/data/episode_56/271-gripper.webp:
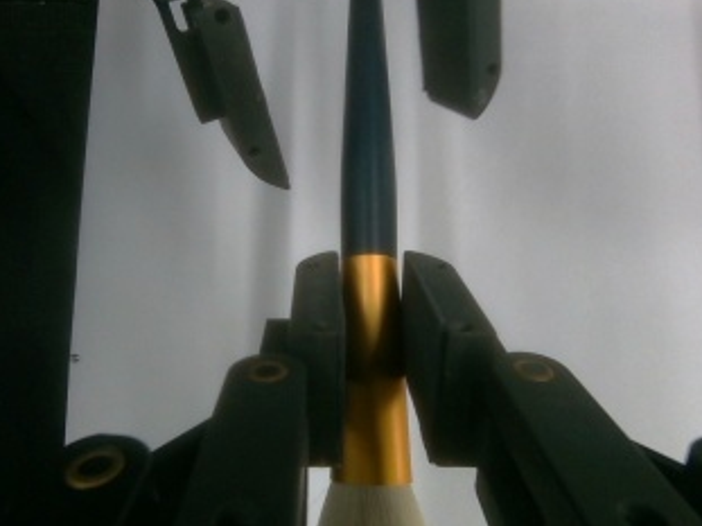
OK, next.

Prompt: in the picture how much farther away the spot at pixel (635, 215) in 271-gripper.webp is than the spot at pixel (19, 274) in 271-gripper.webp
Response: 37 mm.

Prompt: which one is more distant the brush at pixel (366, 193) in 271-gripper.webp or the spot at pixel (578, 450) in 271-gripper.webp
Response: The brush at pixel (366, 193) in 271-gripper.webp.

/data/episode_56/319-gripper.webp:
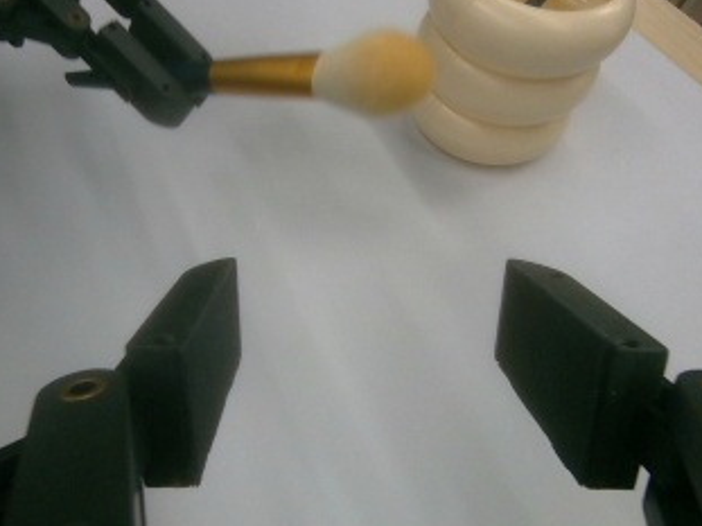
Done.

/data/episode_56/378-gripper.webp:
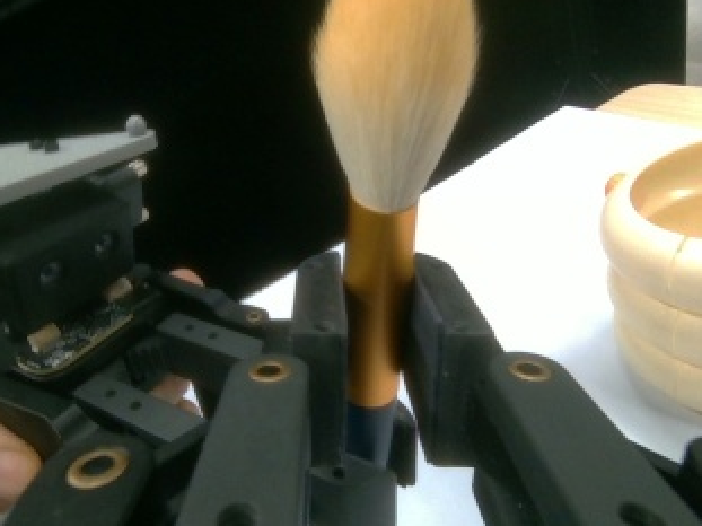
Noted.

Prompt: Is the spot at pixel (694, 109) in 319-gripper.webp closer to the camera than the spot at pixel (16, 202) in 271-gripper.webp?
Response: No.

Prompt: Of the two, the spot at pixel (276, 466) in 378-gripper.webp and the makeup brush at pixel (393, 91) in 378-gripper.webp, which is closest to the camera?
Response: The spot at pixel (276, 466) in 378-gripper.webp.

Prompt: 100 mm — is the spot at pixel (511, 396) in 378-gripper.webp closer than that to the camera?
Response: Yes.

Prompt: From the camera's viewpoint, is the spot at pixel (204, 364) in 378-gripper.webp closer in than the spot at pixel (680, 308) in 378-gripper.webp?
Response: Yes.

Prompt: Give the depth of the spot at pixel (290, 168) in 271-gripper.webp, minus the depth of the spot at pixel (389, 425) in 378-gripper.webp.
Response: 86 mm.

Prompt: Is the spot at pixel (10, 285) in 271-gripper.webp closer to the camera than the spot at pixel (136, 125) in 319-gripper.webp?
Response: Yes.

